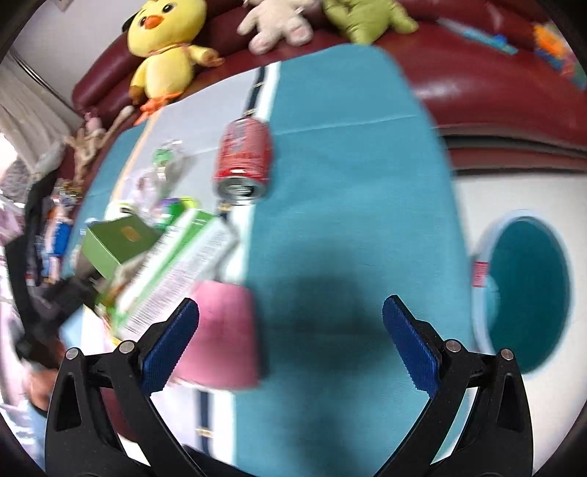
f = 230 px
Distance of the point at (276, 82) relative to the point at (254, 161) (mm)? 237 millimetres
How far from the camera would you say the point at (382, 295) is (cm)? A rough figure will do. 17 centimetres
